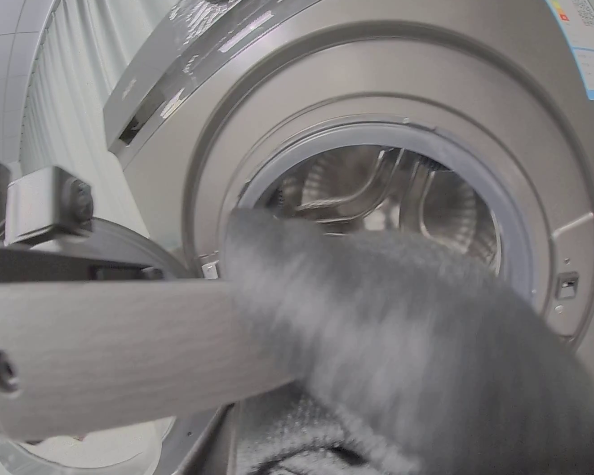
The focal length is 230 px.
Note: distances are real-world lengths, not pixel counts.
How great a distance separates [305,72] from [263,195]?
4.71 inches

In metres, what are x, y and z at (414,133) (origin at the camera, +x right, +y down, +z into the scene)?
(0.088, -0.077, 0.164)

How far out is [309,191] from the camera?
0.537 m

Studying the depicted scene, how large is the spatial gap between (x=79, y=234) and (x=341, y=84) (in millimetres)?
203

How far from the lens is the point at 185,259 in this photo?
0.311 metres

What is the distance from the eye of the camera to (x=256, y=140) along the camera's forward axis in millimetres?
221

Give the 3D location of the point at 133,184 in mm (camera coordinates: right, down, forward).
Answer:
(-250, -93, 309)

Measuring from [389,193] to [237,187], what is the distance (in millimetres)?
326

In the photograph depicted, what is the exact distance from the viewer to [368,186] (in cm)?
47.0

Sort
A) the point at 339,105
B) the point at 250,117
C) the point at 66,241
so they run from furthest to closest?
1. the point at 250,117
2. the point at 339,105
3. the point at 66,241

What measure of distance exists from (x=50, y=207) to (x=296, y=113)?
0.629ft

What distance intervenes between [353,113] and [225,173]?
0.143 m

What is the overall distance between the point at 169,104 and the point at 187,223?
15.3 centimetres

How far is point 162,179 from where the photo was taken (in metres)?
0.279

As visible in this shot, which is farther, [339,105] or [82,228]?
[339,105]

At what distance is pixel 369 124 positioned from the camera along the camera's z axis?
17.5cm

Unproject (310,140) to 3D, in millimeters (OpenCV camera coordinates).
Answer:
(13, -82, 196)

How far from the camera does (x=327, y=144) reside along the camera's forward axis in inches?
7.54

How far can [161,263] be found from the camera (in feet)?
0.859

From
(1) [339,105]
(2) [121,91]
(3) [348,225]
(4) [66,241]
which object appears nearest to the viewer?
(4) [66,241]

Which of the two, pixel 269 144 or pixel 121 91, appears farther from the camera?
pixel 121 91

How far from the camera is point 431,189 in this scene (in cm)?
42.8
